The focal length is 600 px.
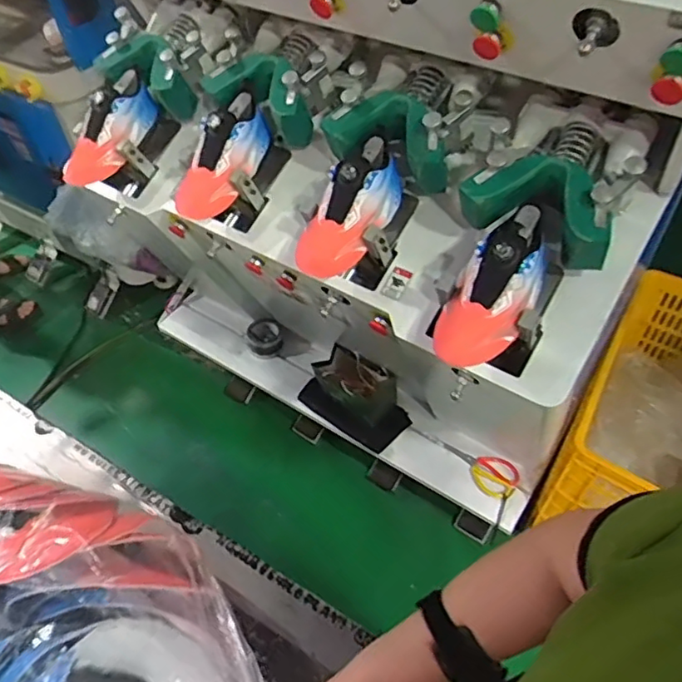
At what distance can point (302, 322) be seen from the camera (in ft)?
5.704

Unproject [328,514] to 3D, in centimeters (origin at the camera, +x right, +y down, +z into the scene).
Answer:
(-3.3, 47.6, 163.7)

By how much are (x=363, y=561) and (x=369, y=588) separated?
0.066 meters

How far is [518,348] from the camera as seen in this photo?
97.9 centimetres

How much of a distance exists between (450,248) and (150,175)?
660 mm

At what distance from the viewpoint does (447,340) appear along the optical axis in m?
0.935

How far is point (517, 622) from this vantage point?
1.495 ft

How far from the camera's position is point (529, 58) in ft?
2.829

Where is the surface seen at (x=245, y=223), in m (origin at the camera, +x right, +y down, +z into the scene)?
(-0.201, -0.249, 1.260)

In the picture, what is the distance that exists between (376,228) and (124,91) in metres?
0.659

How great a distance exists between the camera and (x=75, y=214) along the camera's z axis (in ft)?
5.091

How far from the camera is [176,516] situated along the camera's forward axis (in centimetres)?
80.3

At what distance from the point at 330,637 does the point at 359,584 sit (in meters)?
0.902

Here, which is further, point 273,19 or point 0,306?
point 0,306

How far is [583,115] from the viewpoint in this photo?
965mm

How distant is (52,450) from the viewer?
2.856 feet

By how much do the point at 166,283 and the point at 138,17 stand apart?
1.042 metres

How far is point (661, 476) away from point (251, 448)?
3.868 feet

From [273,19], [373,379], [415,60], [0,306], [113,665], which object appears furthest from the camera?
[0,306]

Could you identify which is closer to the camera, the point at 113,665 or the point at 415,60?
the point at 113,665

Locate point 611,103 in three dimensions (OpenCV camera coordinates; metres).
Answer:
(0.412, -0.362, 0.908)

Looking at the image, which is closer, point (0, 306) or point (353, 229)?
point (353, 229)

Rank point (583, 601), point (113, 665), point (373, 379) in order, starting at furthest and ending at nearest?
point (373, 379) > point (113, 665) > point (583, 601)
